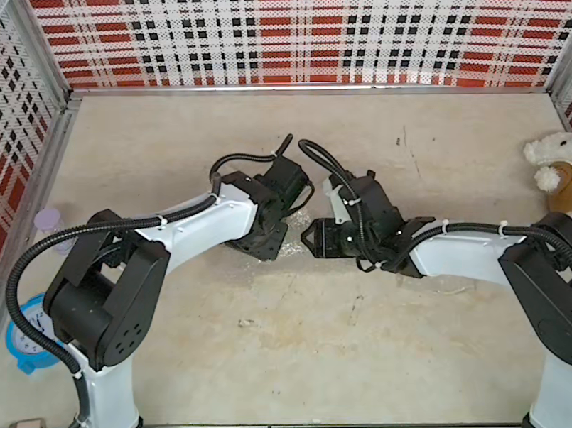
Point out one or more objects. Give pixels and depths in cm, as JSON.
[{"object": "white teddy bear brown shirt", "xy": [568, 167], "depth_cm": 98.0}]
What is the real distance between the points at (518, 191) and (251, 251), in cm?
59.3
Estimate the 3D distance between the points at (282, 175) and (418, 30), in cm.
59.0
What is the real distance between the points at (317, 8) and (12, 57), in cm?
64.2
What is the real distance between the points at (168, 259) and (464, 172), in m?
0.754
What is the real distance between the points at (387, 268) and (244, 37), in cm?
66.8
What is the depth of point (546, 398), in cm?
61.3
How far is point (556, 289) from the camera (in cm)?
49.4
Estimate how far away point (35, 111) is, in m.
1.168
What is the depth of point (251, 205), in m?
0.656
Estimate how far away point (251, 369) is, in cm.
84.3
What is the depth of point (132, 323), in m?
0.494
